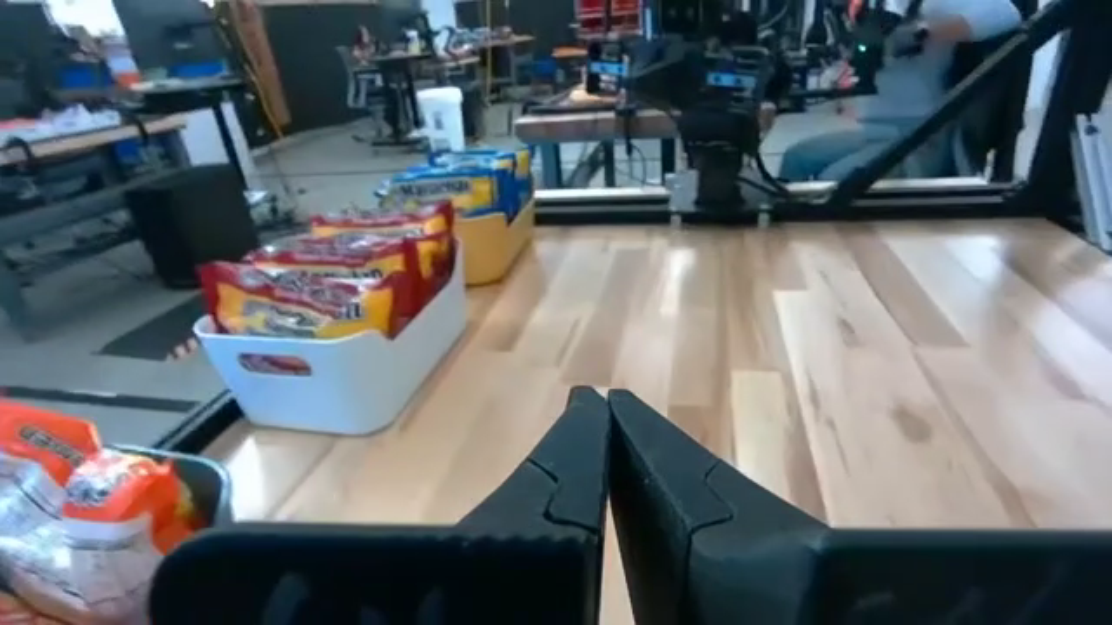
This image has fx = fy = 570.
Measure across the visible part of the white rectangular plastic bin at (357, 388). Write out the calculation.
Real size: about 18.3 cm
Edges: (230, 388), (461, 332)
Apparent size = sqrt((461 - 230)^2 + (388 - 332)^2) = 238 px
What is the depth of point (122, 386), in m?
2.318
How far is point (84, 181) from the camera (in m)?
3.334
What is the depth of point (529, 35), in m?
4.900
